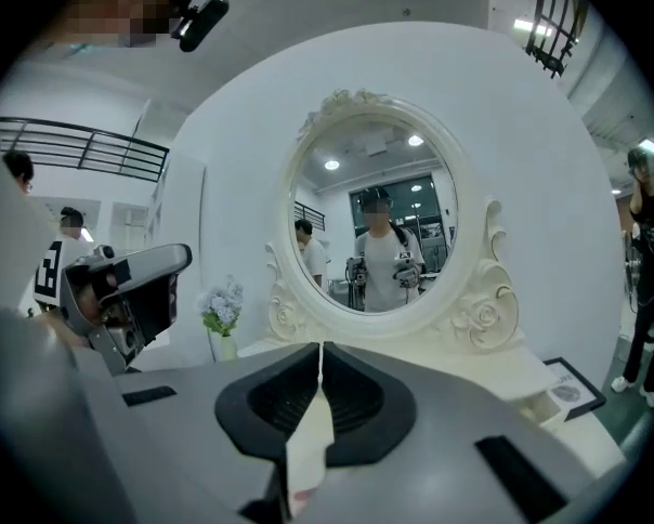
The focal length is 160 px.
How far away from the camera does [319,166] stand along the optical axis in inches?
18.95

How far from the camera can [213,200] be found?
0.787m

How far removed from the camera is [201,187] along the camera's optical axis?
87.9cm

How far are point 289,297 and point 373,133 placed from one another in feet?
1.772

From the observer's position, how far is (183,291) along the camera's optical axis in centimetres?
74.6

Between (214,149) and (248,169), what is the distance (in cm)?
57.8

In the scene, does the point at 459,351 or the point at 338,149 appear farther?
the point at 338,149

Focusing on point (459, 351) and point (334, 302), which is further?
point (334, 302)

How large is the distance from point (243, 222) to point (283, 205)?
0.236 m

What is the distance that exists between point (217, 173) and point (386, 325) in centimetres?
111.6

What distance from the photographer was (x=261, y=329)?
1.882 ft

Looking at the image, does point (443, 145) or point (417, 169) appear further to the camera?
point (417, 169)

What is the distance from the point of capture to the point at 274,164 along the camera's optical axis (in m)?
0.536

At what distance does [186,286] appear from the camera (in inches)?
30.27

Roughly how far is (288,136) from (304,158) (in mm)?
140

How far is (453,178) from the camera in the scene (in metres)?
0.283

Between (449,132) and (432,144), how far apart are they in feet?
0.166

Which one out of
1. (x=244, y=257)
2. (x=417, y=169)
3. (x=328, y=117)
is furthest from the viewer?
(x=244, y=257)

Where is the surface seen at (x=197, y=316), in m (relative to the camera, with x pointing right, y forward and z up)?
(-0.769, 0.796, -0.324)

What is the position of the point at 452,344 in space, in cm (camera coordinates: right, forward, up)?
(26.8, 27.7, -17.7)

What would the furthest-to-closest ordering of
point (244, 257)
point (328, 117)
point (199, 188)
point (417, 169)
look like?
1. point (199, 188)
2. point (244, 257)
3. point (328, 117)
4. point (417, 169)

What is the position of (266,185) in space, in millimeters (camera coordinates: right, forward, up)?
(-222, 554, 283)

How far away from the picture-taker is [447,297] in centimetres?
27.8
